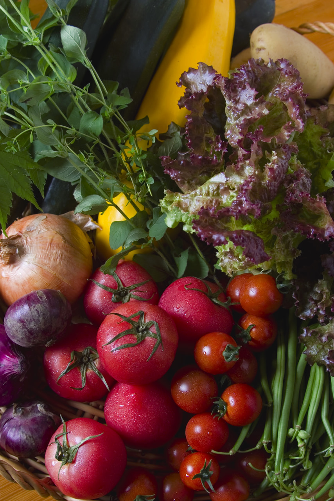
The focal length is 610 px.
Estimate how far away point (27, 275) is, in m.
0.525
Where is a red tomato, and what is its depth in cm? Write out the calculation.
Location: (137, 342)
Edge pixels: (121, 381), (153, 305)
Apparent size = √((153 - 121)² + (381 - 305)²) = 82 px
Physical size ≈ 6.2 cm
Distance from the camera = focal length × physical size / apparent size = 610 × 6.2 / 82 = 46.1 cm
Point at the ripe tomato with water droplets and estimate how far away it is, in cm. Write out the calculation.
Location: (196, 307)
Edge pixels: (166, 288), (230, 329)
Apparent size = √((230 - 166)² + (329 - 288)²) = 76 px
Physical size ≈ 6.2 cm
Distance from the camera = focal length × physical size / apparent size = 610 × 6.2 / 76 = 49.8 cm
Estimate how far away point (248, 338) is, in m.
0.479
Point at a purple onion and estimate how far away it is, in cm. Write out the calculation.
Location: (38, 318)
Edge pixels: (7, 332), (69, 303)
Apparent size = √((69 - 7)² + (332 - 303)²) = 68 px
Physical size ≈ 5.5 cm
Distance from the camera = focal length × physical size / apparent size = 610 × 5.5 / 68 = 49.3 cm
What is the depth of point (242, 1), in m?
0.641
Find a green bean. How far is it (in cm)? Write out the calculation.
Location: (288, 393)
Edge pixels: (277, 474), (294, 310)
Apparent size = √((294 - 277)² + (474 - 310)²) = 165 px
Physical size ≈ 12.4 cm
Distance from the camera = focal length × physical size / apparent size = 610 × 12.4 / 165 = 45.8 cm
